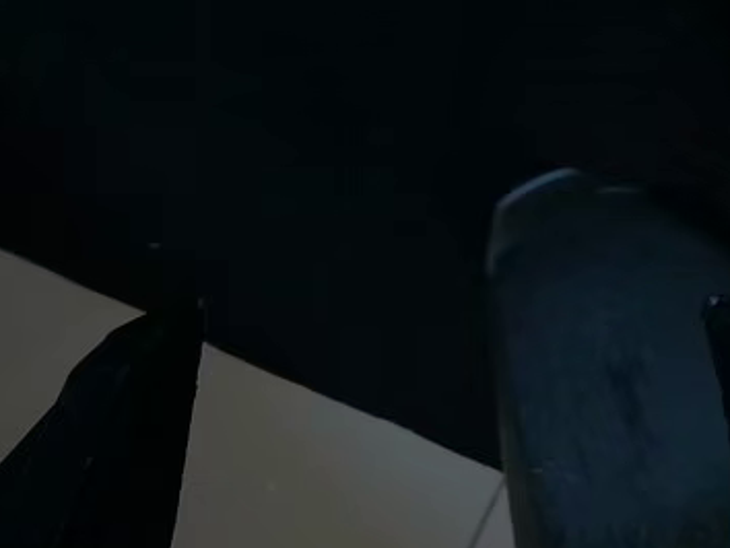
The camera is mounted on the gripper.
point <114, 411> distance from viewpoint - 0.082 m
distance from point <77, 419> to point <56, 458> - 0.005 m
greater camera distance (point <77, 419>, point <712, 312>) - point <712, 312>
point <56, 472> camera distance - 0.075 m
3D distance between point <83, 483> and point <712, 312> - 0.078 m
